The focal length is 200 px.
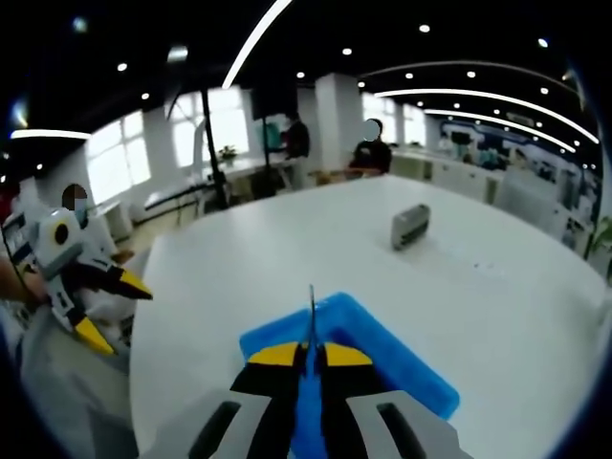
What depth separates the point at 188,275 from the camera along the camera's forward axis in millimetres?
345

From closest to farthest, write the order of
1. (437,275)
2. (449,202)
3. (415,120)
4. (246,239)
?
(437,275) → (246,239) → (449,202) → (415,120)

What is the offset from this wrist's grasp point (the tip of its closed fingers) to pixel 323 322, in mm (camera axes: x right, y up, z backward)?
(12, -26, -88)

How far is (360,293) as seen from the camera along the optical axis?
0.283 m

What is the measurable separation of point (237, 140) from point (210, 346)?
4106 mm

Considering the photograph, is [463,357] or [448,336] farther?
[448,336]

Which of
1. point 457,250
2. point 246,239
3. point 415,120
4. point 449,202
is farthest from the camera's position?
point 415,120

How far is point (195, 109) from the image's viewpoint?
2.750m

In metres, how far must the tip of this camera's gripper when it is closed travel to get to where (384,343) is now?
0.081

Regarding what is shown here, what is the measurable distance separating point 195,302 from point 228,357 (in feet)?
0.412

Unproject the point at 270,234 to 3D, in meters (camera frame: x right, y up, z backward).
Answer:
(-0.092, 0.022, -0.474)

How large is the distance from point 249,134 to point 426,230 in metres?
4.068

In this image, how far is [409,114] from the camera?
4564mm

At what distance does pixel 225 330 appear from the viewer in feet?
0.771

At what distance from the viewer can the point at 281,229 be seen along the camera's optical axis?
19.29 inches

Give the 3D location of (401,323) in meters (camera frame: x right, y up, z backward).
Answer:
(0.118, -0.102, -0.225)

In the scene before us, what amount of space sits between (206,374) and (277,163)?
2.092m

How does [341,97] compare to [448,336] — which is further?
[341,97]

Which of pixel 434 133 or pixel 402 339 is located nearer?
pixel 402 339

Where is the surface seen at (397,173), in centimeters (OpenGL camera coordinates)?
(140.3, 112.2, -286.0)

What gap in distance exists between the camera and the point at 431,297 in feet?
0.832

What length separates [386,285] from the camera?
0.953ft

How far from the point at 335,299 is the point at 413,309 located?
12.5cm

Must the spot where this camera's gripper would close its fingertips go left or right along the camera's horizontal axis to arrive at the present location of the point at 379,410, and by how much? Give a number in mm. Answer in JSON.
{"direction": "right", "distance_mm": 18}

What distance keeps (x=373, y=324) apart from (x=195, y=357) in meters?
0.212

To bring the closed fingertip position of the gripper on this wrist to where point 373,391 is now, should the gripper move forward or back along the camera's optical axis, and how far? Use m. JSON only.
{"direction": "back", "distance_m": 0.070}

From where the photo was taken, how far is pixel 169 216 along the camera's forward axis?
314.0 cm
